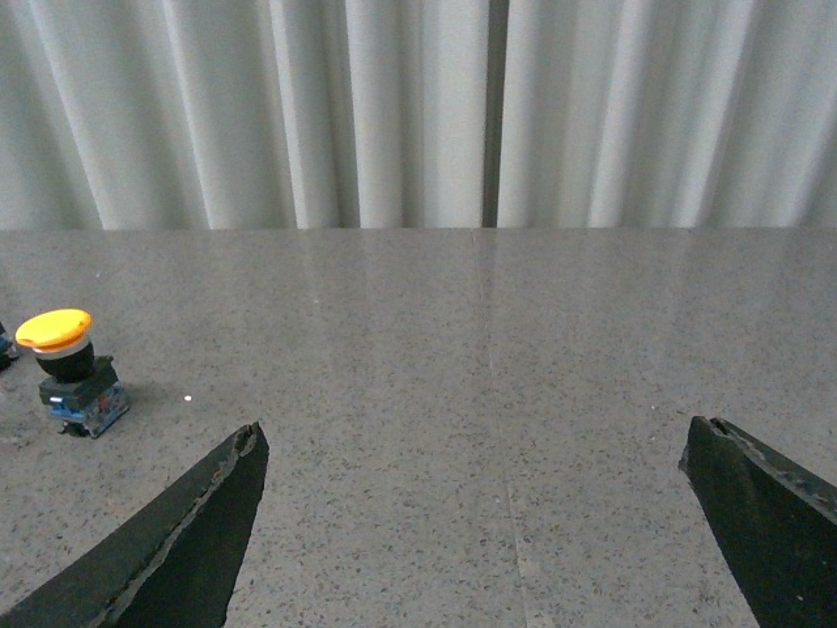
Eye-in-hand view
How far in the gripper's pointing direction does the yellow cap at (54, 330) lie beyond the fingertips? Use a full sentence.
Along the tool axis, the yellow cap at (54, 330) sits beyond the tool tip by 18.4 centimetres.
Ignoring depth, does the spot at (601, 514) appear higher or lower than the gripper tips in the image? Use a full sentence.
In the image, the spot at (601, 514) appears lower than the gripper tips.
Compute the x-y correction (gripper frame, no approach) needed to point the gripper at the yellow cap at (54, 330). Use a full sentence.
It's 22.4 centimetres to the left and 8.8 centimetres down in the gripper's frame.
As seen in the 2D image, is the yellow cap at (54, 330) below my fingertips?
No.
